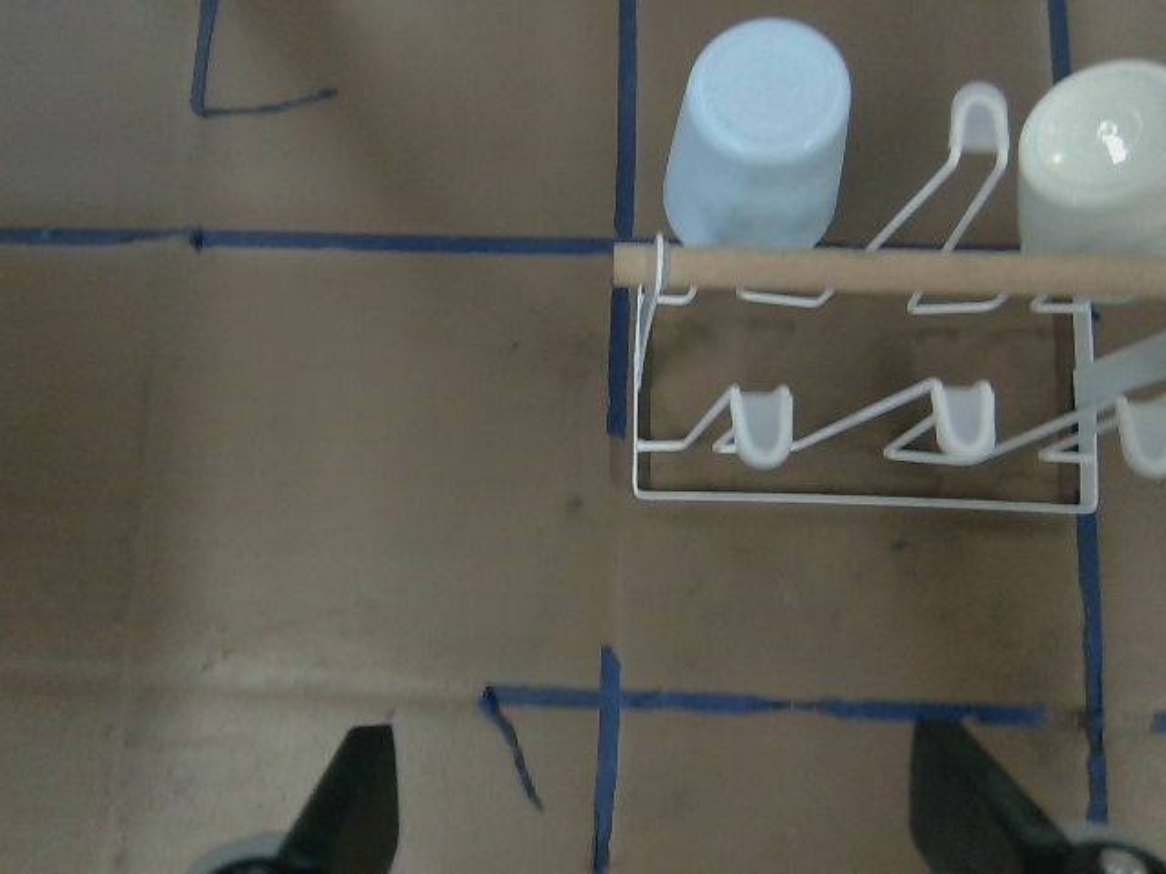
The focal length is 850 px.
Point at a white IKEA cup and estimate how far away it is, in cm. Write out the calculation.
Location: (758, 144)
Edge pixels: (678, 123), (844, 147)
Apparent span = √((844 - 678)² + (147 - 123)²) = 168 px
Real span ≈ 6.3 cm
Distance = focal length · real span / apparent span = 850 · 6.3 / 168 = 31.9 cm
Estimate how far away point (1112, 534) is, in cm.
42.6
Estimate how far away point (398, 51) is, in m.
0.475
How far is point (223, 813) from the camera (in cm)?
42.6
